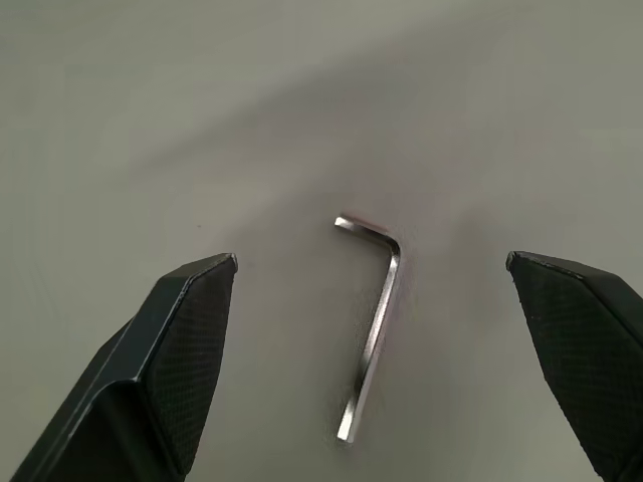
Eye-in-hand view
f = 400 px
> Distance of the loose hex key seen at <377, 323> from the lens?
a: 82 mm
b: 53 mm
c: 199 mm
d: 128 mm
d
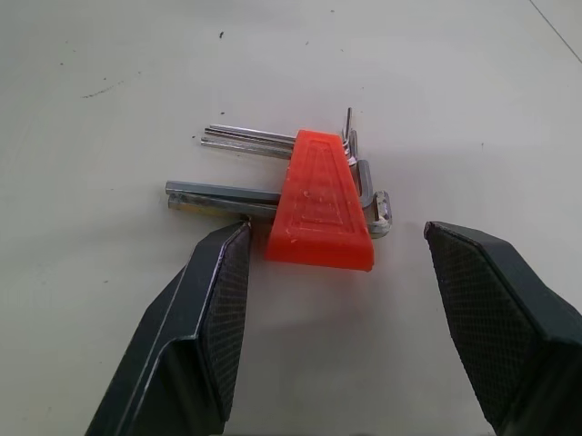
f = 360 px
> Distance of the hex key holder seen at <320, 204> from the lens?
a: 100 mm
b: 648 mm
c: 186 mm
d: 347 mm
a
